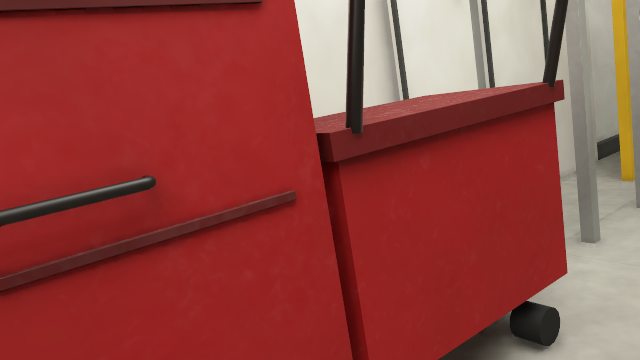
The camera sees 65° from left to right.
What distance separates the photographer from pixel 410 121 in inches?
44.21

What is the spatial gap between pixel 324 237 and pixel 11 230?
21.10 inches

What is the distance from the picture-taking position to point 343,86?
2504 millimetres

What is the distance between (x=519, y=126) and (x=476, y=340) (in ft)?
2.340

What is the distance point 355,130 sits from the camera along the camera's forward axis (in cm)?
102.1

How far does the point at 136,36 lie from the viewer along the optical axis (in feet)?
2.529

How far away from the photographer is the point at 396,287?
3.767 ft

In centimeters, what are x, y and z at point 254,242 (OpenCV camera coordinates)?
(-11.8, 11.3, 91.0)

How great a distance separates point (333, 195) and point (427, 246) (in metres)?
0.293

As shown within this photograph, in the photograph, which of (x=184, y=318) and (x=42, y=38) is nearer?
(x=42, y=38)

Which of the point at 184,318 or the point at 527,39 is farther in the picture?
the point at 527,39

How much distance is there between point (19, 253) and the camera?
691mm

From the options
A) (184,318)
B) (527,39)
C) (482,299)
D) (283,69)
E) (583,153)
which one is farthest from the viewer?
(527,39)

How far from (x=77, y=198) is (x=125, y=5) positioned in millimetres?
295

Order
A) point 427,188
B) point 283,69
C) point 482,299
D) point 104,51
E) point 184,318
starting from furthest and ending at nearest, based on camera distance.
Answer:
point 482,299
point 427,188
point 283,69
point 184,318
point 104,51

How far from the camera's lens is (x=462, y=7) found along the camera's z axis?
112.32 inches

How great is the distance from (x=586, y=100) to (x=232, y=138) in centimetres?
186.9

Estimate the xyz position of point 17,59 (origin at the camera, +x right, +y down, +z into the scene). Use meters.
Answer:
(-0.407, -0.162, 0.679)

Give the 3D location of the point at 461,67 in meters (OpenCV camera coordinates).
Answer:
(0.804, -0.639, 2.871)

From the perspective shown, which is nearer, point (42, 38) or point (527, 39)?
point (42, 38)

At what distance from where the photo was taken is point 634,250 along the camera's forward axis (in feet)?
7.038

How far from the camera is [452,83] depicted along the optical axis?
283.0cm

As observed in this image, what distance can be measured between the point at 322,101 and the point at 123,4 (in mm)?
1712
